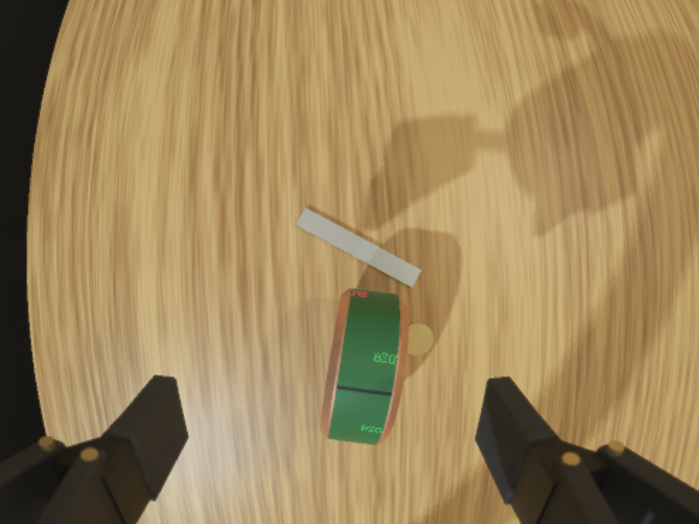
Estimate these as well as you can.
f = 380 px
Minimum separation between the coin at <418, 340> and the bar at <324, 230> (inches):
0.9
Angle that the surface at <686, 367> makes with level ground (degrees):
0
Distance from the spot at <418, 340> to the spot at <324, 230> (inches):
3.7
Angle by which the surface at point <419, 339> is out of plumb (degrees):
90
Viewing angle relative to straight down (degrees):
1
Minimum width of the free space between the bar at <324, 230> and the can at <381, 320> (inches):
0.8
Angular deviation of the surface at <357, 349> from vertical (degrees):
65
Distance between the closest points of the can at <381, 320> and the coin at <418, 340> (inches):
0.3
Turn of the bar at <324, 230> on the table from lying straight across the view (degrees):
28
